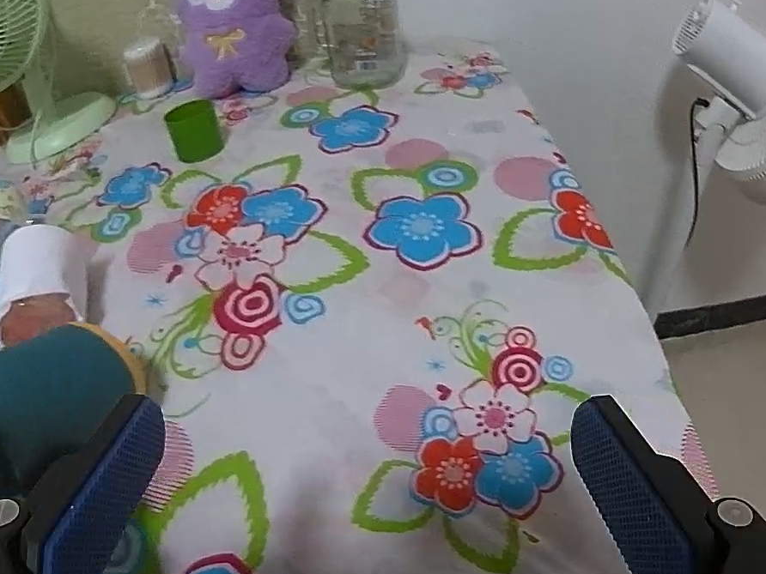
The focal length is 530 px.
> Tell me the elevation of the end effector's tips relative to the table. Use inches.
4.5
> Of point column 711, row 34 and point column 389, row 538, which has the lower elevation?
point column 389, row 538
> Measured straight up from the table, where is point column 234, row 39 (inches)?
2.8
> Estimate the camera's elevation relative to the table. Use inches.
8.9
